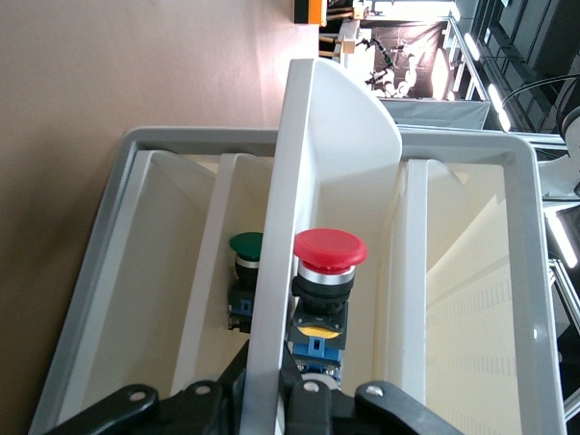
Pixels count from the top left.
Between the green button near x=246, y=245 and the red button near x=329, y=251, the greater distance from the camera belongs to the green button.
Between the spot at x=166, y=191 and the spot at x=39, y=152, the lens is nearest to the spot at x=39, y=152.
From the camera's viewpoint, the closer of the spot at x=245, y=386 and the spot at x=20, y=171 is the spot at x=245, y=386.
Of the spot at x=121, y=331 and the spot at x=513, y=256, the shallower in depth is the spot at x=513, y=256.
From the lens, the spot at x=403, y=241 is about 0.23 m away.
